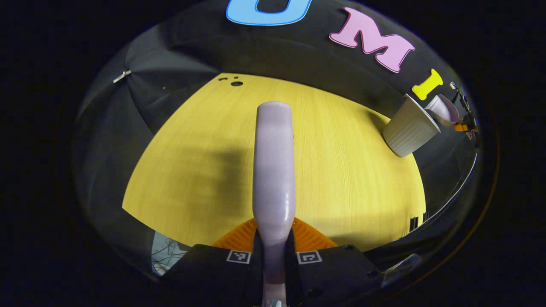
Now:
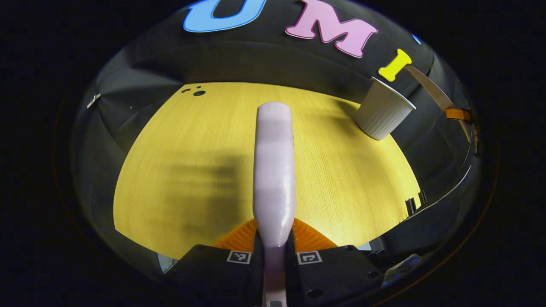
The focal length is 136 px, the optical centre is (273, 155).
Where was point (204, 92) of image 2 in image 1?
[241, 83]
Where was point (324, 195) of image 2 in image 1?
[344, 201]
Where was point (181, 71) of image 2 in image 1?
[220, 60]
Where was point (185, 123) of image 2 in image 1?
[222, 111]
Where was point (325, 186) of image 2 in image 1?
[347, 193]
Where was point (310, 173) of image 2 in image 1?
[335, 179]
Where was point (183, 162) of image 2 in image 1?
[216, 149]
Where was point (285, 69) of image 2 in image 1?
[324, 73]
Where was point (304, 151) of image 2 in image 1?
[334, 156]
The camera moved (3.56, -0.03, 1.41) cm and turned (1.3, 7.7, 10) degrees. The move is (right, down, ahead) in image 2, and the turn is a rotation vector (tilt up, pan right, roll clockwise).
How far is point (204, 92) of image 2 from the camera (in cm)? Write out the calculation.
Match in image 1: (241, 83)
Lens distortion: too large to triangulate
Depth by eye ~ 48.7 cm
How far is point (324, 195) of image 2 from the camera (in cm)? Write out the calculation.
Match in image 1: (344, 201)
Lens distortion: too large to triangulate
Depth by eye ~ 29.0 cm
